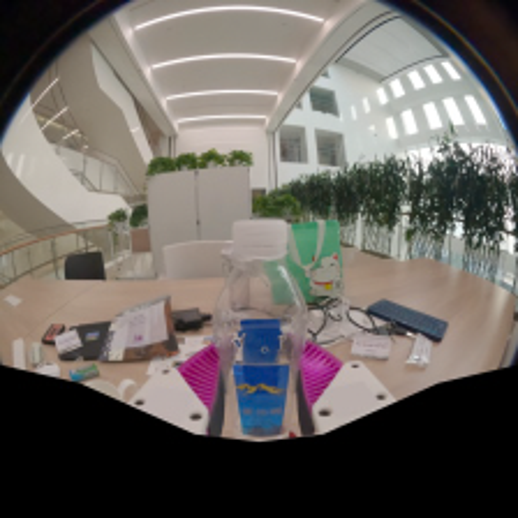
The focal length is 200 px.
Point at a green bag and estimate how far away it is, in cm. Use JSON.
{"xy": [313, 257], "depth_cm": 60.1}
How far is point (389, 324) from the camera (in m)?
0.434
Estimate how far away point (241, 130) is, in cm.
720.0
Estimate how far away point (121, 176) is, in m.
4.452
